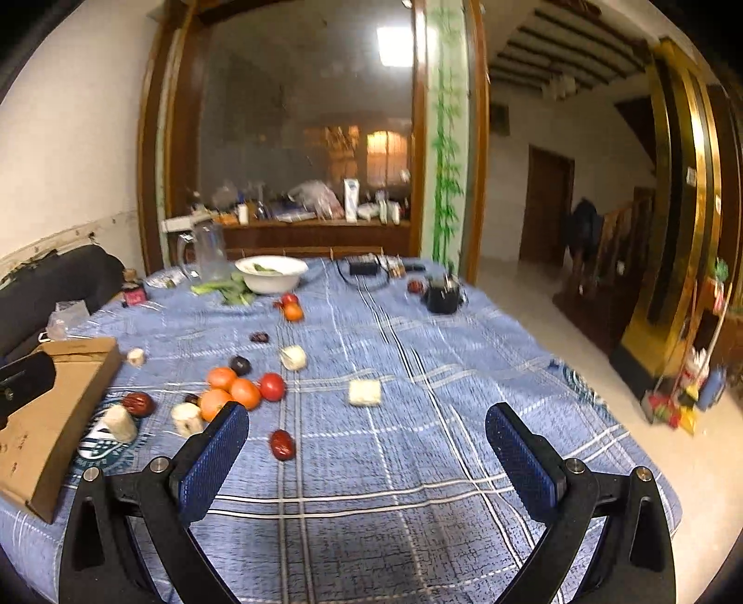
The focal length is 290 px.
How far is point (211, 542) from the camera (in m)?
0.135
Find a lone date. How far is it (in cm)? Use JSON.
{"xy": [282, 445], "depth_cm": 22.0}
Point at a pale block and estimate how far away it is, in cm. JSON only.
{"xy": [365, 393], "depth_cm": 28.3}
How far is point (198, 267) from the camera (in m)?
0.577
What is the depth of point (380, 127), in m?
1.048
